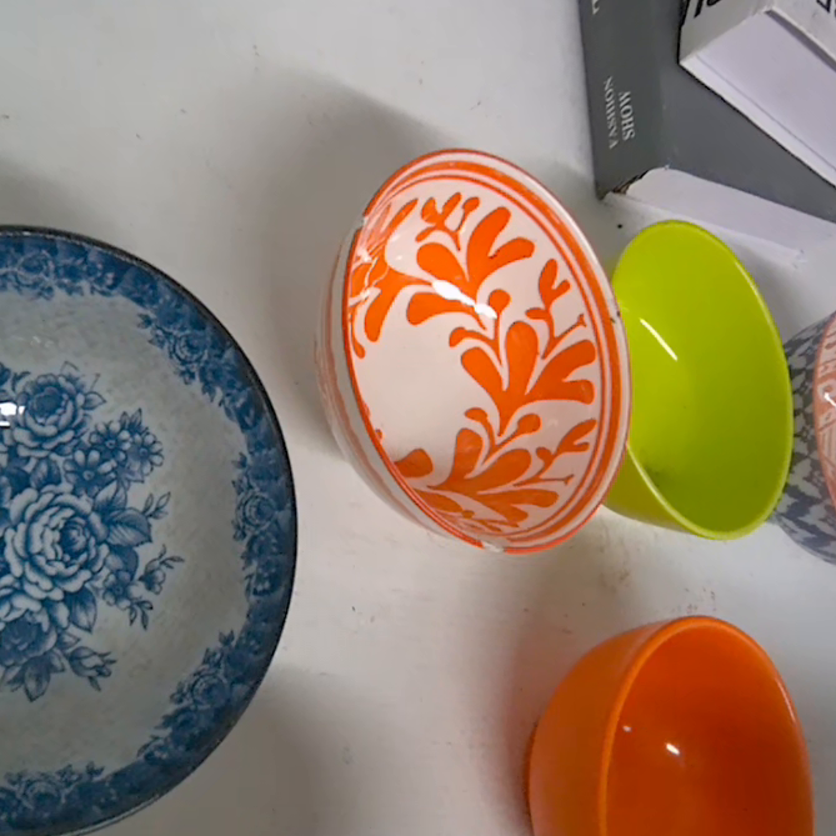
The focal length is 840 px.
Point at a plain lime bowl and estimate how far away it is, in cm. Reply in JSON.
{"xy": [705, 465], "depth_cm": 34.6}
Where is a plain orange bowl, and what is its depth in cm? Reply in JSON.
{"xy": [671, 752], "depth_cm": 31.6}
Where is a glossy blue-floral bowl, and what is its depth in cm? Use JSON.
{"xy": [5, 476], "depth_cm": 21.7}
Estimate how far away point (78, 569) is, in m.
0.222
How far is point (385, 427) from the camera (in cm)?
28.0
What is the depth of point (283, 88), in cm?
29.7
